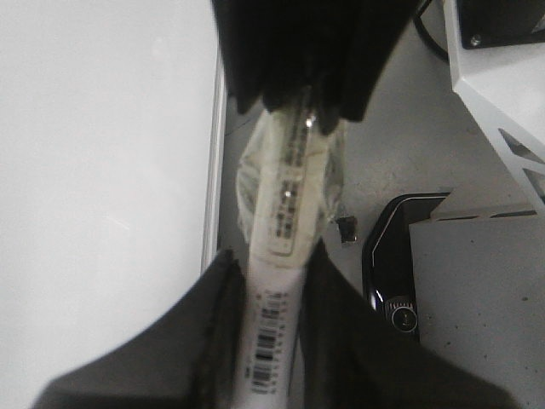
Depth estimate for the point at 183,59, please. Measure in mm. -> 423 mm.
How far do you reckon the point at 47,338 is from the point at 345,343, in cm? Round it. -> ~29 cm
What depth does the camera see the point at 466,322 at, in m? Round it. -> The point at 466,322 sits about 0.65 m away.
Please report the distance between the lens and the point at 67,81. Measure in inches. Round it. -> Around 13 in.
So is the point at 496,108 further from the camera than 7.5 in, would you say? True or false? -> True.
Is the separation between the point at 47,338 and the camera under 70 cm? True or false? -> True.
